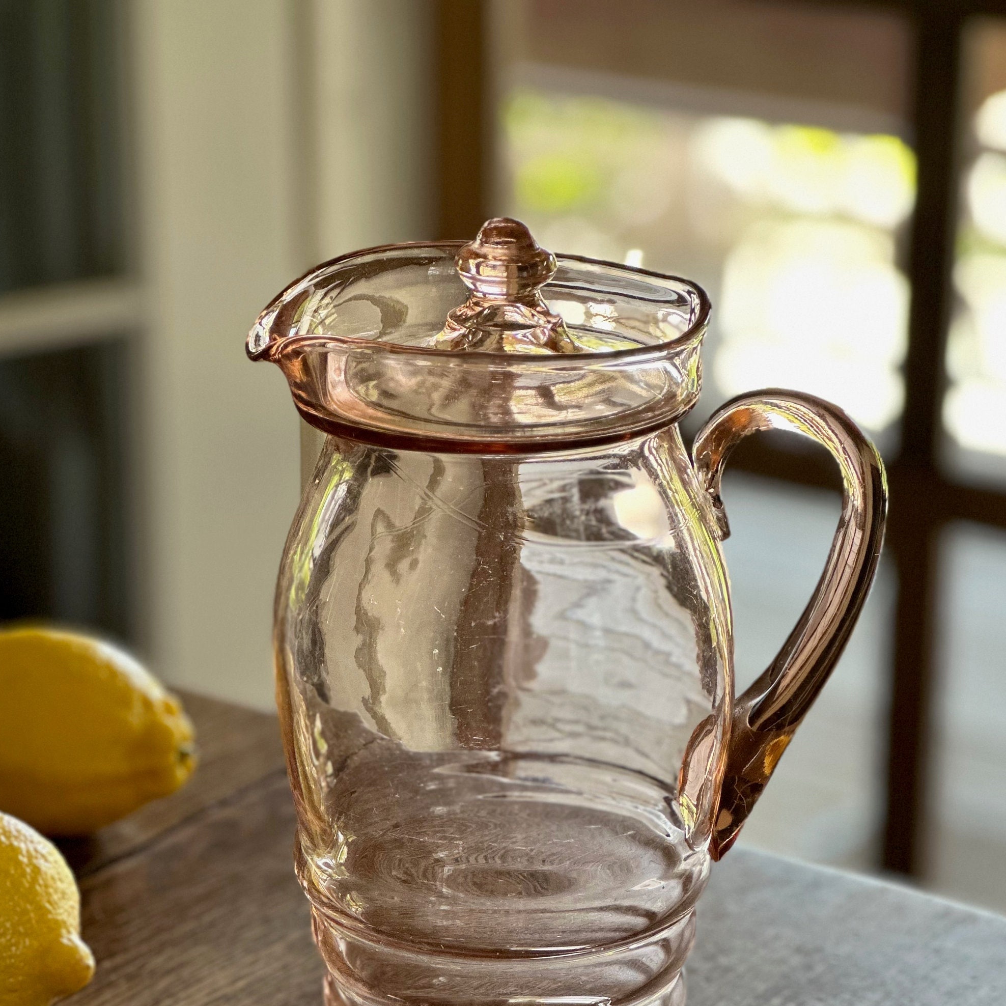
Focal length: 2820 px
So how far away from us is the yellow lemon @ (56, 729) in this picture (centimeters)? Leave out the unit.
83.7

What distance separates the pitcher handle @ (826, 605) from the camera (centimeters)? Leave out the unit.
70.5

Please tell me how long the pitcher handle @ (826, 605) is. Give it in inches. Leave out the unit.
4.6

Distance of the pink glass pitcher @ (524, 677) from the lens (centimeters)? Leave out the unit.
71.8

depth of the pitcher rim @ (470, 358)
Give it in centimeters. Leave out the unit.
64.3

